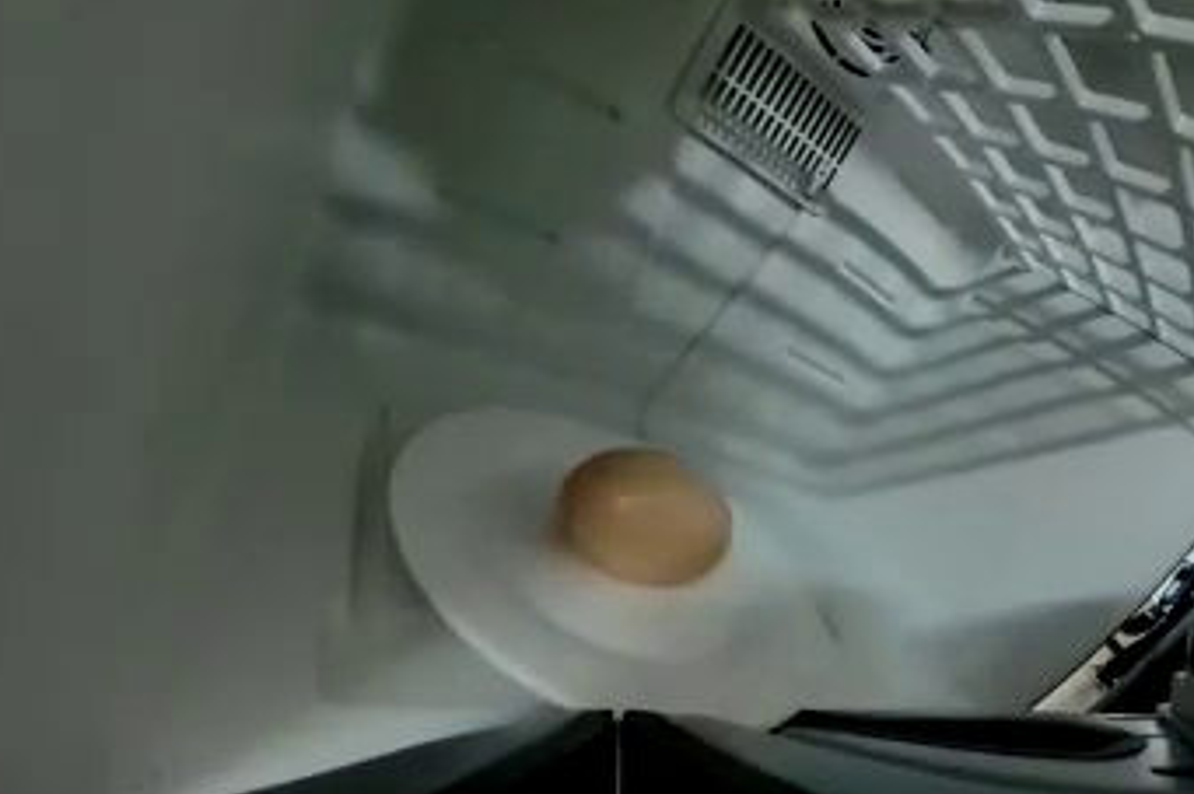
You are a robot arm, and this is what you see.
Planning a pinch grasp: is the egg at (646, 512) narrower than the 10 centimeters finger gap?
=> yes
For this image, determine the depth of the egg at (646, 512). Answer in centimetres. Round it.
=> 15 centimeters
